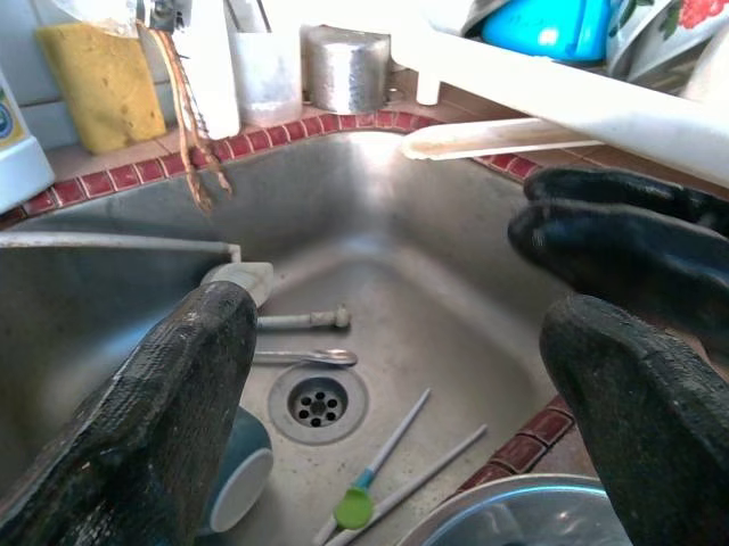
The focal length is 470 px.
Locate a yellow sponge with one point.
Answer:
(105,85)

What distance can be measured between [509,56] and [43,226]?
0.374 m

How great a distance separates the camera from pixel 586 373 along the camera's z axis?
0.085 m

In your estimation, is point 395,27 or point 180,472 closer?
point 180,472

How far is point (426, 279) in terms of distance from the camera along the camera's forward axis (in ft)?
1.633

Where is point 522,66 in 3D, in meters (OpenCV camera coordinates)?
(0.120, -0.160, 0.354)

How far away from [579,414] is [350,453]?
299mm

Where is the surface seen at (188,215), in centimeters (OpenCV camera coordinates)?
(-15.7, -5.0, 39.8)

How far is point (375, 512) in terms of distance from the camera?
0.322m

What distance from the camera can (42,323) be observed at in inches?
13.31

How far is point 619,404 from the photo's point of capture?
0.075 m

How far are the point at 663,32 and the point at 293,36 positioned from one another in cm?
30.9

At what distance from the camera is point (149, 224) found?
1.244ft

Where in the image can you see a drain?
(318, 402)

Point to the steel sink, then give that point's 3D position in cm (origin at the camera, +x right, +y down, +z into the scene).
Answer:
[456, 274], at (9.2, 0.3, 47.7)

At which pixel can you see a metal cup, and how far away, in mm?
[344, 68], 447 mm

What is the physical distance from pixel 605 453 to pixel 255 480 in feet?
0.865

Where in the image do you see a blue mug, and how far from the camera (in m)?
(234, 484), 0.272 m

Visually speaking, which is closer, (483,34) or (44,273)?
(44,273)

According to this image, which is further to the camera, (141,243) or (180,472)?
(141,243)

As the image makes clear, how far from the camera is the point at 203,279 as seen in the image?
0.430 meters

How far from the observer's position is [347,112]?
47.1cm
